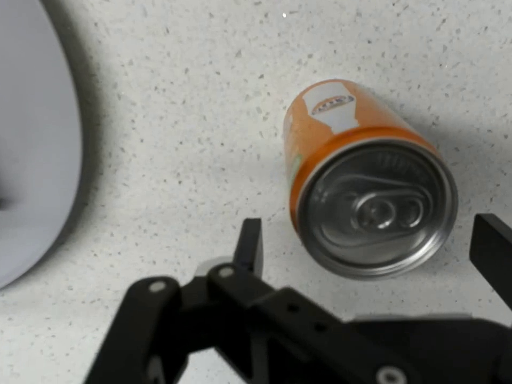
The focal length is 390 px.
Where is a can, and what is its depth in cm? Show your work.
Pixel: (372, 201)
Edges: (303, 244), (409, 125)
Apparent size = √((409 - 303)² + (244 - 125)²) = 159 px
Physical size ≈ 5.3 cm
Depth = focal length · physical size / apparent size = 390 · 5.3 / 159 = 13.0 cm
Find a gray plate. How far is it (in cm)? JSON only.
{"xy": [14, 113], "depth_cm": 20.7}
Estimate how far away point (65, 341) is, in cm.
27.8
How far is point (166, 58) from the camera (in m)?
0.203
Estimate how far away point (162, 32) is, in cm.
19.8
